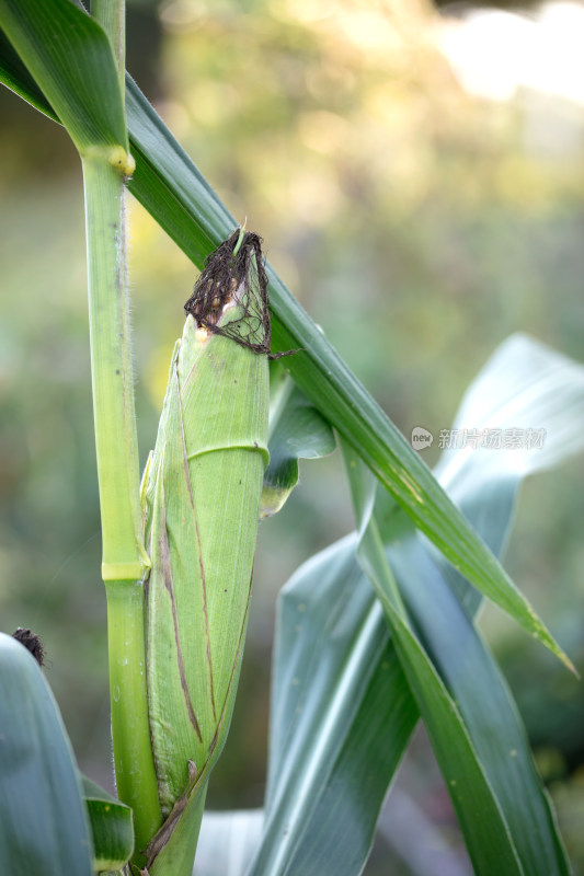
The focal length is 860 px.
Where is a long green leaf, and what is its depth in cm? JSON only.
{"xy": [319, 365], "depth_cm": 33.4}
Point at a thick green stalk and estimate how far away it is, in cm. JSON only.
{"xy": [122, 490], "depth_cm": 28.4}
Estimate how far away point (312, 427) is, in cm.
36.9
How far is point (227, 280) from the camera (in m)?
0.305
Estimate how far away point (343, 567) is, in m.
0.488
